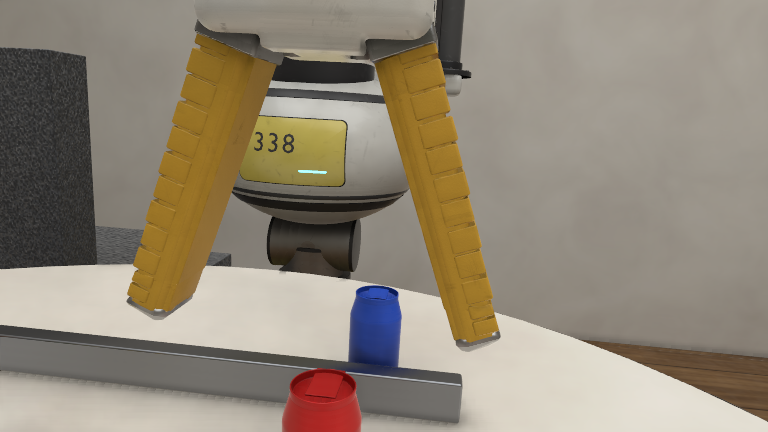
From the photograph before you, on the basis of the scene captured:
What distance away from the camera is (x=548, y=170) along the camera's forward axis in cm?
209.2

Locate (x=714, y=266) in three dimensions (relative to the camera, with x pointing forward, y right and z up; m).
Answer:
(2.090, 1.373, -0.210)

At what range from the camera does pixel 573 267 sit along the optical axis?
2.155 metres

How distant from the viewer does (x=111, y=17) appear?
2177 millimetres

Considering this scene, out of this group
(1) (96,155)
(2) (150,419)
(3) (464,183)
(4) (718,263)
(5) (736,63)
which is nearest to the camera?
(3) (464,183)

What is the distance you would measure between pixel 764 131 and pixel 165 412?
236.8cm

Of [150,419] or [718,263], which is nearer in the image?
[150,419]

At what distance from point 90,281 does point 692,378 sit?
210.5cm

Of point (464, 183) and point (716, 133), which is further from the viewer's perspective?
point (716, 133)

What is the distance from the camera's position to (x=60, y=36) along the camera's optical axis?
2.218 m

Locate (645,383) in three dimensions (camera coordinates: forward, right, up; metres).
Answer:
(0.390, 0.203, -0.130)

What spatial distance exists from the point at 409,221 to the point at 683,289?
1189mm

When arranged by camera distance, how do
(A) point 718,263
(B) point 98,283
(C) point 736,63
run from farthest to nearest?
(A) point 718,263
(C) point 736,63
(B) point 98,283

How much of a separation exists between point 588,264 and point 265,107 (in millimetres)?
1839

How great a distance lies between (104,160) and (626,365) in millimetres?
2427

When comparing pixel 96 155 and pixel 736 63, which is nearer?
pixel 736 63

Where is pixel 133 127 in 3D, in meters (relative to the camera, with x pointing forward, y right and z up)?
(2.258, -1.125, 0.397)

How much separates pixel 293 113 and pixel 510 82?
5.195 ft

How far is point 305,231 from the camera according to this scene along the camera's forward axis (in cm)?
80.4

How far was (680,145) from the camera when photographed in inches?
79.40

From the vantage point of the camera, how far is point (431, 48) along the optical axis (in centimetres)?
18.1

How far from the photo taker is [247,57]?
0.191 meters

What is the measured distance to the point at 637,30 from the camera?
1.956 metres
